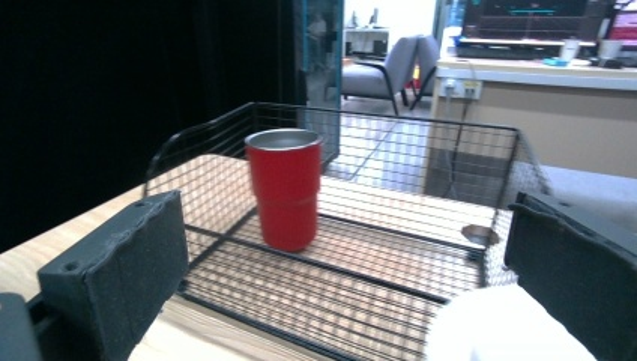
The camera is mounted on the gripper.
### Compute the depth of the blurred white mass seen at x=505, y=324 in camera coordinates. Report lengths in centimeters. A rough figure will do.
approx. 11 cm

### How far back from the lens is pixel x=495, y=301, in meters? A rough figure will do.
approx. 0.12 m

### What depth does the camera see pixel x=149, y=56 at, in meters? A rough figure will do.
approx. 1.24 m

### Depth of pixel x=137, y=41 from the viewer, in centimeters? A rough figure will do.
approx. 119 cm

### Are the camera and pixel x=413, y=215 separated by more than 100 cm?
no

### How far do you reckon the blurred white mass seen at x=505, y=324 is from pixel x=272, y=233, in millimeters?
approx. 297 mm

